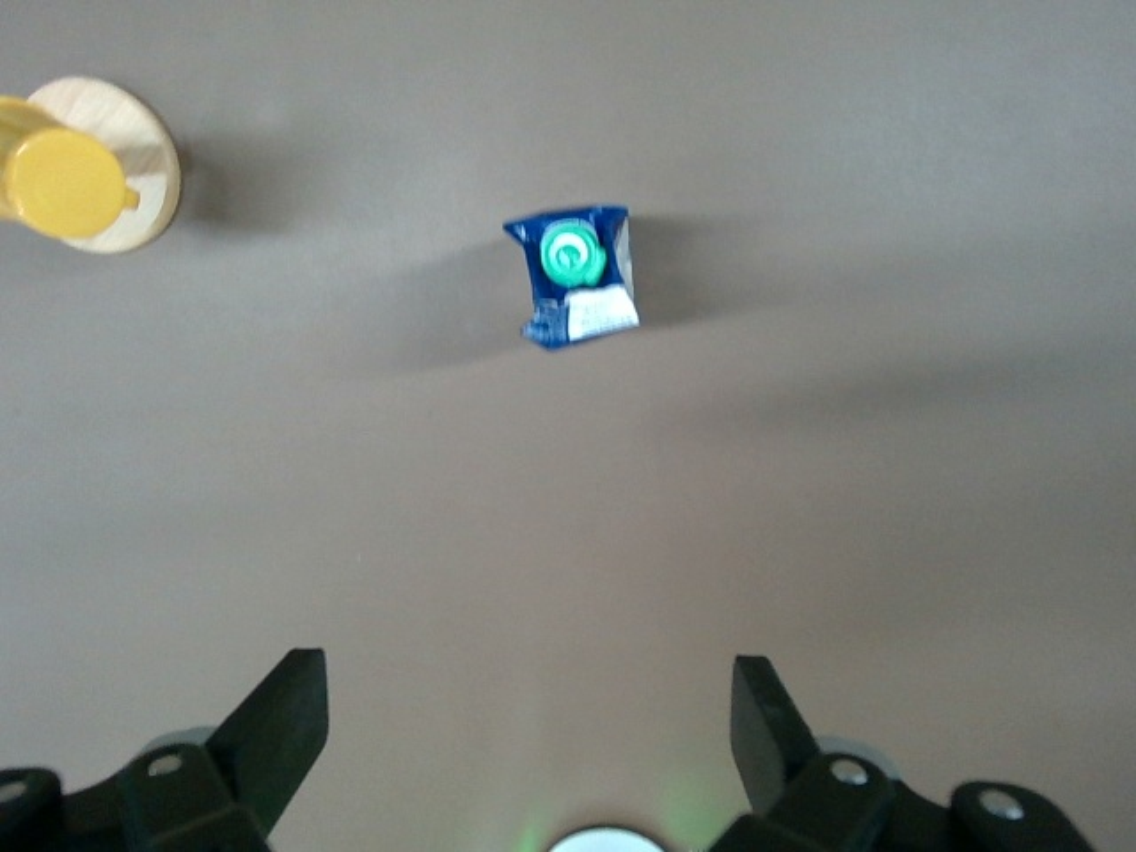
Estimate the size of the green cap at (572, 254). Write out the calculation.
True size: about 3.4 cm
Endpoints: (569, 221), (576, 286)
Size in pixels = sqrt((576 - 569)^2 + (286 - 221)^2) = 65 px
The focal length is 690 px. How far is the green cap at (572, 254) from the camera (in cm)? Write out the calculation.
Distance = focal length * true size / size in pixels = 690 * 3.4 / 65 = 36.1 cm
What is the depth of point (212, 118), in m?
0.535
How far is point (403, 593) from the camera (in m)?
0.637
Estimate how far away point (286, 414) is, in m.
0.595
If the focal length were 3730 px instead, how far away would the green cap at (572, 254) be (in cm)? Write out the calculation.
Distance = focal length * true size / size in pixels = 3730 * 3.4 / 65 = 195.1 cm
